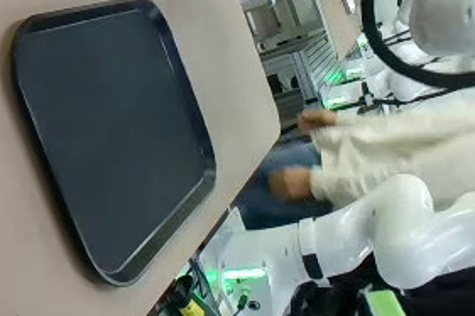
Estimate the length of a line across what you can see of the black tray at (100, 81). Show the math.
True size ≈ 26.2 cm
Edge pixels: (74, 10), (161, 247)
Apparent size = √((161 - 74)² + (247 - 10)²) = 252 px
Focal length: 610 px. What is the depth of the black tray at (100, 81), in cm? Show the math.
Depth = focal length × true size / apparent size = 610 × 26.2 / 252 = 63.4 cm
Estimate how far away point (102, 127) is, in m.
0.612
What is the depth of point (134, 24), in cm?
74.2
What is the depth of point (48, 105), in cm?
53.7
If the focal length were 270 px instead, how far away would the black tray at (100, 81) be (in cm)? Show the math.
Depth = focal length × true size / apparent size = 270 × 26.2 / 252 = 28.1 cm
